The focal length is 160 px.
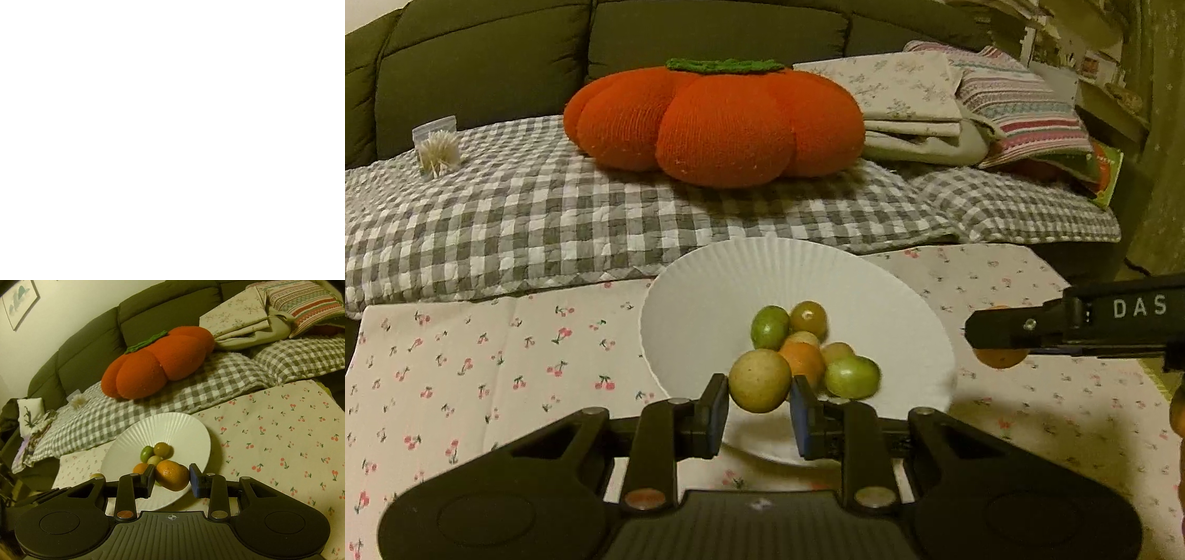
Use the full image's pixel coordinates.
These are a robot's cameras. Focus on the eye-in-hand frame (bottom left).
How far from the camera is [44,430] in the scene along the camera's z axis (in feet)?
2.48

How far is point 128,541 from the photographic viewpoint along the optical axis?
42 mm

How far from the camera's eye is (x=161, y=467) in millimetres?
130

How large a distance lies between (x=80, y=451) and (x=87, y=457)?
0.06 m

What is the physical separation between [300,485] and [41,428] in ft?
3.81

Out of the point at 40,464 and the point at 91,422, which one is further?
the point at 40,464

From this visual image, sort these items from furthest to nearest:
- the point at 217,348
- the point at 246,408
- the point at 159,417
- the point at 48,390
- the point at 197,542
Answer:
the point at 48,390, the point at 217,348, the point at 159,417, the point at 246,408, the point at 197,542

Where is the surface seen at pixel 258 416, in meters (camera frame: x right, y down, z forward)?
(0.166, -0.025, 0.279)

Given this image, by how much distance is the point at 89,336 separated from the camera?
0.79 meters

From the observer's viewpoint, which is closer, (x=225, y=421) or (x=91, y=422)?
(x=225, y=421)

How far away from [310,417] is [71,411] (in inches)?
37.90

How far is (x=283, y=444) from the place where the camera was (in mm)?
213

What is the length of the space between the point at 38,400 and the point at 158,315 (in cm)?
106.9

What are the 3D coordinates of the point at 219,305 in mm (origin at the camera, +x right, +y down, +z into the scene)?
(189, -501, 491)

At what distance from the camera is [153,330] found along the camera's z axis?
2.369 feet

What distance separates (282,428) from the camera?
0.23 meters

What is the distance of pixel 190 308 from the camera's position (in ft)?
2.06

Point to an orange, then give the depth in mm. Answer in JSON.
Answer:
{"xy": [174, 475], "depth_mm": 124}
